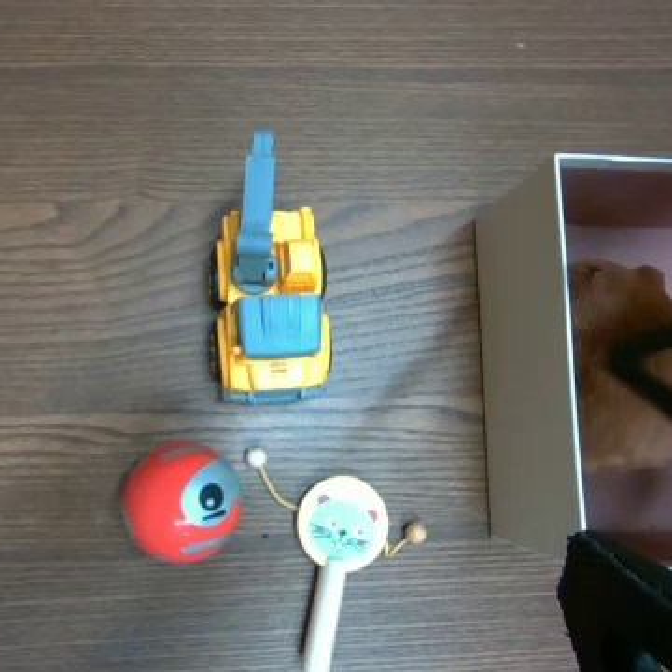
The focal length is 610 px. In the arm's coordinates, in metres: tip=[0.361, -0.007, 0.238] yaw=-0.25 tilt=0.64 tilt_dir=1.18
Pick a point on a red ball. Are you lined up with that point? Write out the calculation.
Red ball: pixel (180, 504)
Spot straight below the gripper: (227, 481)
Gap right in the picture ≈ -0.022 m
Gap up in the picture ≈ -0.011 m
Picture right, in the arm's axes = (cos(yaw), sin(yaw)) = (cos(-0.25), sin(-0.25)) = (0.969, -0.247)
Picture up, in the arm's axes = (-sin(yaw), cos(yaw)) = (0.247, 0.969)
Move = gap right × picture right + gap up × picture up = -0.022 × (0.969, -0.247) + (-0.011) × (0.247, 0.969) = (-0.024, -0.005) m
Target = tip + move = (0.361, -0.007) + (-0.024, -0.005) = (0.337, -0.012) m
Distance to move = √((-0.024)² + (-0.005)²) = 0.025 m
Lined up (within 0.02 m)? 0.025 ≥ 0.02, so no
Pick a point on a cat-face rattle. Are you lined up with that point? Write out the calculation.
Cat-face rattle: pixel (338, 532)
Spot straight below the gripper: (227, 481)
Gap right in the picture ≈ 0.061 m
Gap up in the picture ≈ -0.030 m
Picture right, in the arm's axes = (cos(yaw), sin(yaw)) = (cos(-0.25), sin(-0.25)) = (0.969, -0.247)
Picture up, in the arm's axes = (-sin(yaw), cos(yaw)) = (0.247, 0.969)
Move = gap right × picture right + gap up × picture up = 0.061 × (0.969, -0.247) + (-0.030) × (0.247, 0.969) = (0.052, -0.044) m
Target = tip + move = (0.361, -0.007) + (0.052, -0.044) = (0.413, -0.051) m
Distance to move = √(0.052² + (-0.044)²) = 0.068 m
Lined up (within 0.02 m)? 0.068 ≥ 0.02, so no
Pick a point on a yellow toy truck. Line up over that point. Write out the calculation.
Yellow toy truck: pixel (269, 307)
Spot straight below the gripper: (227, 481)
Gap right in the picture ≈ 0.018 m
Gap up in the picture ≈ 0.080 m
Picture right, in the arm's axes = (cos(yaw), sin(yaw)) = (cos(-0.25), sin(-0.25)) = (0.969, -0.247)
Picture up, in the arm's axes = (-sin(yaw), cos(yaw)) = (0.247, 0.969)
Move = gap right × picture right + gap up × picture up = 0.018 × (0.969, -0.247) + 0.080 × (0.247, 0.969) = (0.037, 0.073) m
Target = tip + move = (0.361, -0.007) + (0.037, 0.073) = (0.398, 0.066) m
Distance to move = √(0.037² + 0.073²) = 0.082 m
Lined up to begin with (within 0.02 m)? 0.082 ≥ 0.02, so no
